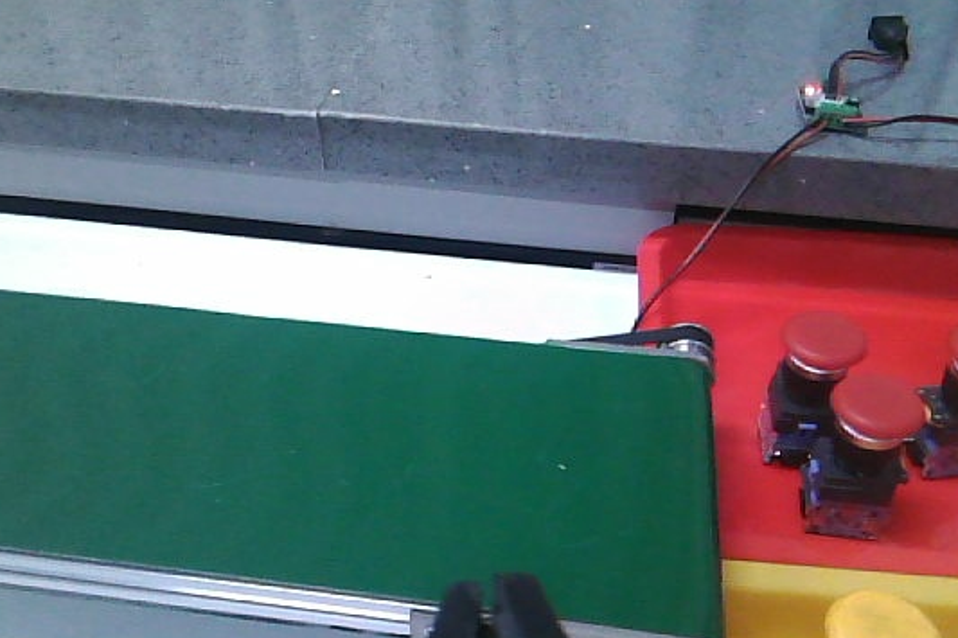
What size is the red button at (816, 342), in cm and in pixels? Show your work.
Actual span ≈ 3.6 cm
Edge pixels: (784, 342), (865, 342)
Span in pixels = 865 − 784 = 81 px
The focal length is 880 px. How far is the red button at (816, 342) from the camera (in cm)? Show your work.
Depth = focal length × actual span ÷ span in pixels = 880 × 3.6 ÷ 81 = 39.1 cm
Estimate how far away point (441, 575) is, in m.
0.32
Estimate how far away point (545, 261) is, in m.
0.59
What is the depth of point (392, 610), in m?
0.32
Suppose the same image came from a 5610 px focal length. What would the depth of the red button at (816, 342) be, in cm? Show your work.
Depth = focal length × actual span ÷ span in pixels = 5610 × 3.6 ÷ 81 = 249.3 cm
